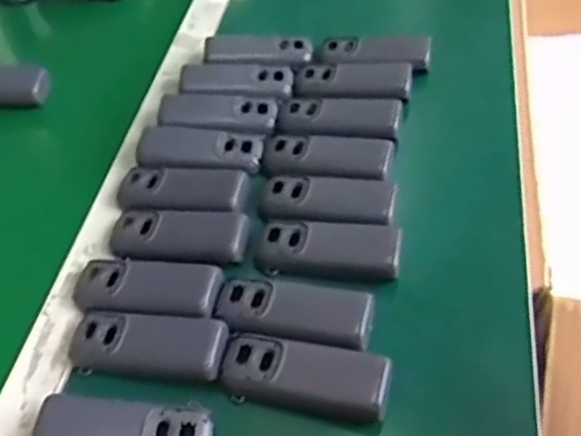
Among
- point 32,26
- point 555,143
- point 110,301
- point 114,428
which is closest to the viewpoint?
point 114,428

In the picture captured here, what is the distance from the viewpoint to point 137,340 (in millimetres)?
426

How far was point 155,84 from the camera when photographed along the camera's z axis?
0.639 m

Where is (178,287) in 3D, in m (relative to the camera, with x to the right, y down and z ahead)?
(-0.078, 0.048, 0.452)

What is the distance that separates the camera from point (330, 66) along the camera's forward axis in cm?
60.1

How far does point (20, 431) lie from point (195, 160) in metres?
0.239

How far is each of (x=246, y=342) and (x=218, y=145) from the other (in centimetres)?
18.6

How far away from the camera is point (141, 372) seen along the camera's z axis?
0.420m

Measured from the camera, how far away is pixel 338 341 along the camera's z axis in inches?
16.55

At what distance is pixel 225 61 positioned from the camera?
617 mm

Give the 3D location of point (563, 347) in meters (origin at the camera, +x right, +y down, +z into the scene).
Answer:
(0.188, 0.089, 0.454)

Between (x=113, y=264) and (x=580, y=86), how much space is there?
0.479 meters

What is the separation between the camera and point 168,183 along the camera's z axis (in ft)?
1.693

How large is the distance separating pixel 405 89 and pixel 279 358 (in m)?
0.277

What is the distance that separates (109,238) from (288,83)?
8.58 inches

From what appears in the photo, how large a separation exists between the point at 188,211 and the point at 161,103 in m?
0.127

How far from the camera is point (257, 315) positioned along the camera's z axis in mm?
436

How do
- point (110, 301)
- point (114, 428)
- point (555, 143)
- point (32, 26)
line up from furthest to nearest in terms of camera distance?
point (32, 26) → point (555, 143) → point (110, 301) → point (114, 428)

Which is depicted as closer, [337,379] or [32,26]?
[337,379]

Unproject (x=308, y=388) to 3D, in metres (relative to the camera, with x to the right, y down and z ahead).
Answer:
(0.011, 0.104, 0.400)

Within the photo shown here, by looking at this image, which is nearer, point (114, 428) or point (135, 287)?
point (114, 428)

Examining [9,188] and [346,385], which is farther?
[9,188]

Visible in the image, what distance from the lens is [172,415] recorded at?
39.4 cm
